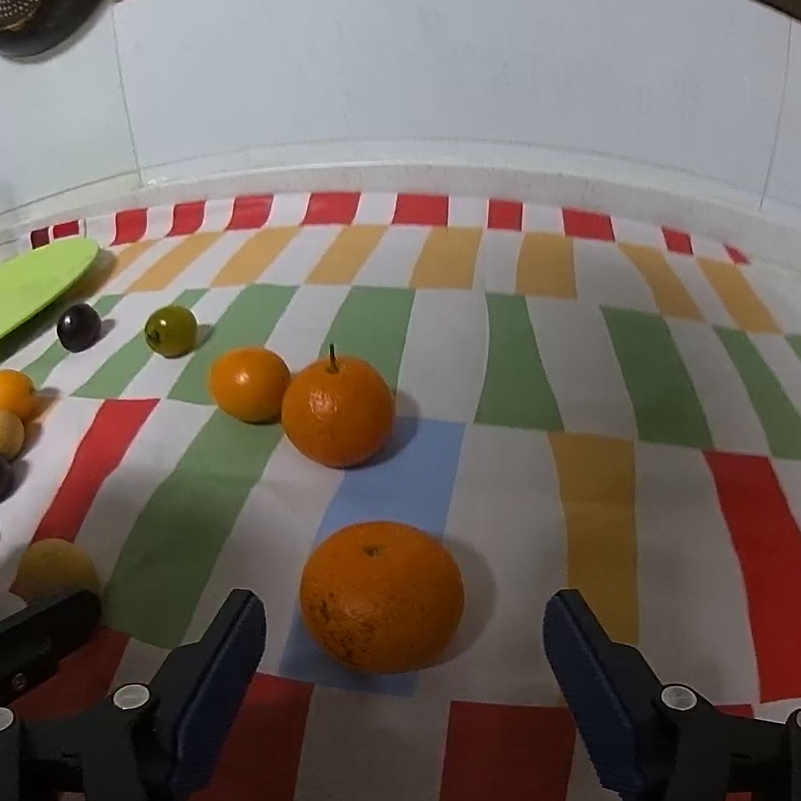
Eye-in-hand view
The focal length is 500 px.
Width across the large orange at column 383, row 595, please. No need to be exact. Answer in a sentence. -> To fit around the large orange at column 383, row 595, the fingers should spread 0.04 m.
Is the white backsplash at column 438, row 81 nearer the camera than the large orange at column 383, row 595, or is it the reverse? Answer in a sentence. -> The white backsplash at column 438, row 81 and the large orange at column 383, row 595 differ in depth, and the closer of them is the large orange.
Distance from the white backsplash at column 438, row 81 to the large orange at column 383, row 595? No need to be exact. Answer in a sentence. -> The estimated distance from the white backsplash at column 438, row 81 to the large orange at column 383, row 595 is 0.39 m.
